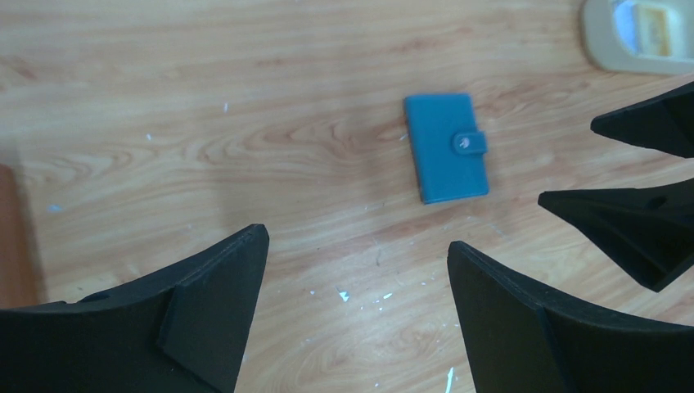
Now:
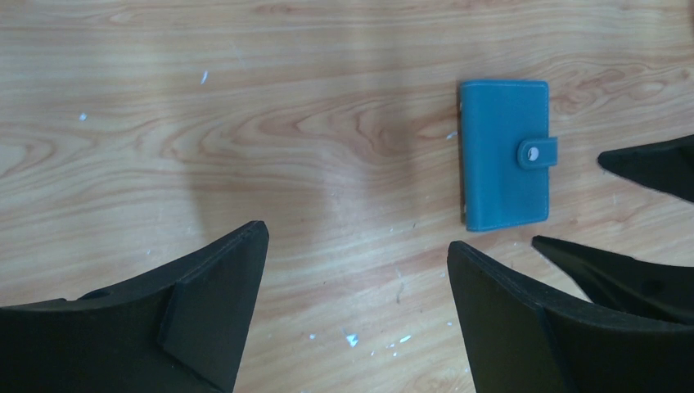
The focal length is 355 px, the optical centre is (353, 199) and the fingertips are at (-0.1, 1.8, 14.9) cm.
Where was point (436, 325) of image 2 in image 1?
[412, 284]
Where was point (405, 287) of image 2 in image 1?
[382, 253]
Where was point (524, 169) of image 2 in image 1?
[460, 155]
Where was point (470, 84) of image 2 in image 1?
[410, 99]
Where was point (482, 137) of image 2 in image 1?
[424, 134]
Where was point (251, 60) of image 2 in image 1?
[256, 95]
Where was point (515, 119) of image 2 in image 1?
[448, 120]
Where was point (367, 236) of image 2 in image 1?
[347, 212]
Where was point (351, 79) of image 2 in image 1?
[325, 102]
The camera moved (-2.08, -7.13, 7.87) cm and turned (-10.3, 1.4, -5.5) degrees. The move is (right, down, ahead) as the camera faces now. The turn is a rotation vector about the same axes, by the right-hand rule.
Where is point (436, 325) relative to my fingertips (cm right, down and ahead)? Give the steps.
In image 1: (412, 284)
Lens distortion: small
Without the rotation = (412, 284) rotated by (10.3, -1.4, 5.5) degrees = (396, 223)
Parallax in y = 223 − 325 = -102 px
Pixels from centre = 223 − 199 = 24 px
Depth = (focal length × move down − pixels from centre × move ahead) / parallax = (355 × (-7.13) − 24 × 7.87) / (-102) = (-2531.15 − 188.88) / (-102) = -2720.03 / (-102) = 26.7 cm
Right of the camera = (x − centre x) × depth / focal length = (436 − 353) × 26.7 / 355 = 6.2 cm
Down from the camera = (y − centre y) × depth / focal length = (325 − 199) × 26.7 / 355 = 9.5 cm
From the fingertips = (right, down, depth) − fingertips = (6.2, 9.5, 26.7) − (-0.1, 1.8, 14.9) = (6.3, 7.7, 11.8) cm
Between the fingers? no
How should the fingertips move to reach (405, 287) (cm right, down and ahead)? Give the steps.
In image 1: (382, 253)
Lens distortion: small
Without the rotation = (382, 253) rotated by (10.3, -1.4, 5.5) degrees = (371, 191)
Parallax in y = 191 − 287 = -96 px
Pixels from centre = 191 − 199 = -8 px
Depth = (focal length × move down − pixels from centre × move ahead) / parallax = (355 × (-7.13) − (-8) × 7.87) / (-96) = (-2531.15 − (-62.96)) / (-96) = -2468.19 / (-96) = 25.7 cm
Right of the camera = (x − centre x) × depth / focal length = (405 − 353) × 25.7 / 355 = 3.8 cm
Down from the camera = (y − centre y) × depth / focal length = (287 − 199) × 25.7 / 355 = 6.4 cm
From the fingertips = (right, down, depth) − fingertips = (3.8, 6.4, 25.7) − (-0.1, 1.8, 14.9) = (3.9, 4.6, 10.8) cm
Between the fingers? no
